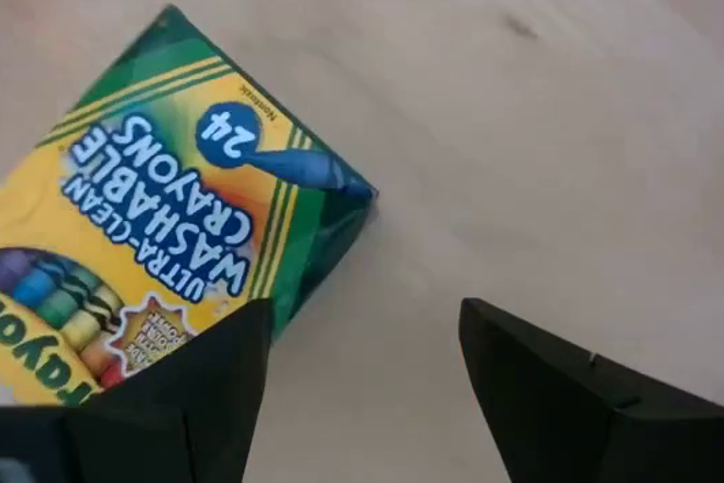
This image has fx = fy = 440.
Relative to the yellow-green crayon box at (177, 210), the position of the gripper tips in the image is lower.
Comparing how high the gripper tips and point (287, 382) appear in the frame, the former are higher.
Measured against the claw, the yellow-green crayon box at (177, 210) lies left.
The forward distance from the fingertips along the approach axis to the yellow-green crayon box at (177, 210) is 1.1 centimetres.
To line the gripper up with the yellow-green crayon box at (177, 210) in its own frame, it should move 4.7 centimetres left and 2.3 centimetres up.
